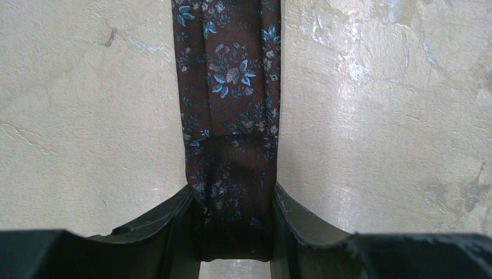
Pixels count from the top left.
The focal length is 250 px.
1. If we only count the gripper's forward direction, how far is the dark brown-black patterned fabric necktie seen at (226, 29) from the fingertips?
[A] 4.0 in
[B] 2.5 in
[B] 2.5 in
